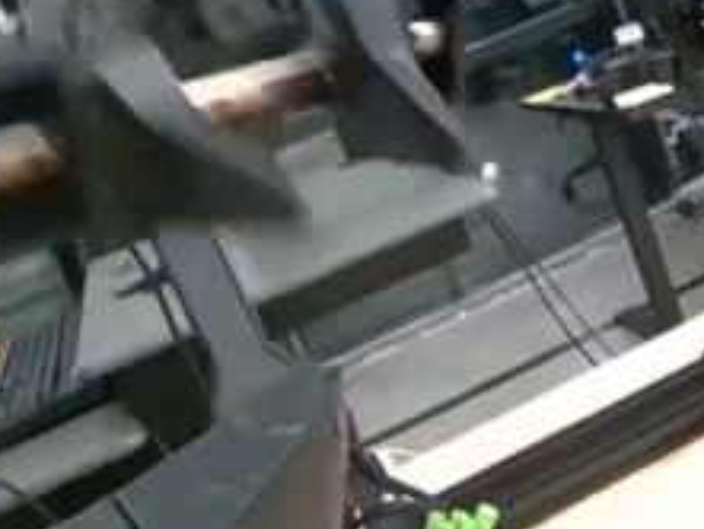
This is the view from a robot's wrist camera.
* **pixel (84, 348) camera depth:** 114.1 centimetres
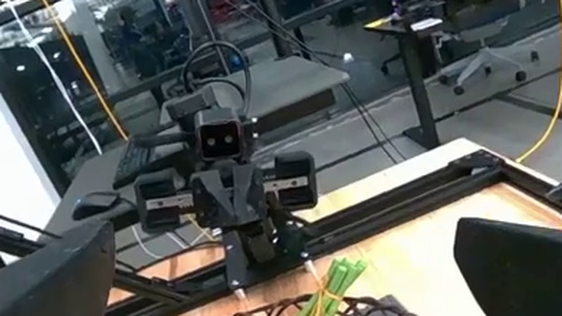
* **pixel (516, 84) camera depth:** 332.7 centimetres
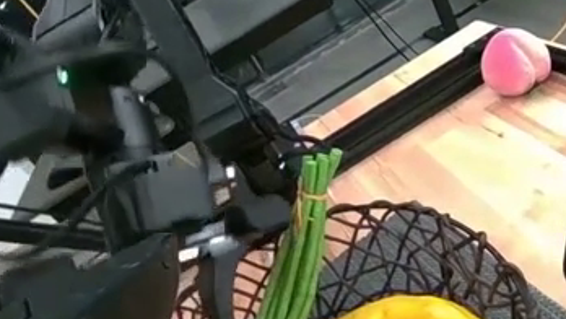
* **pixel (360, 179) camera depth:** 65.1 centimetres
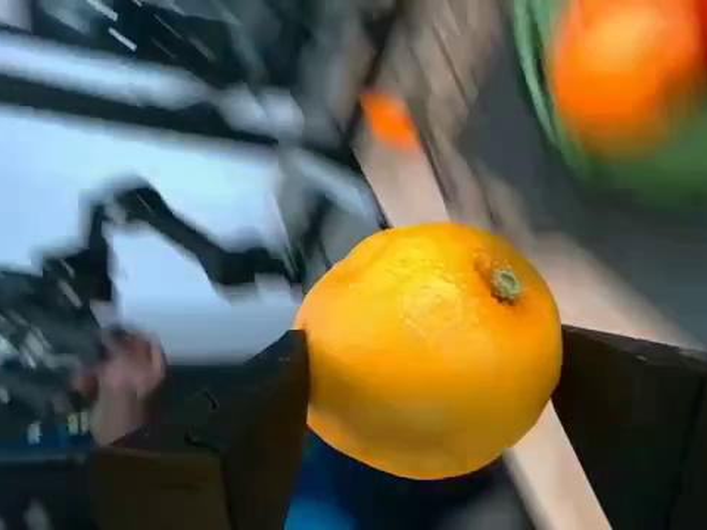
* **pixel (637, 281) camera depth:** 28.8 centimetres
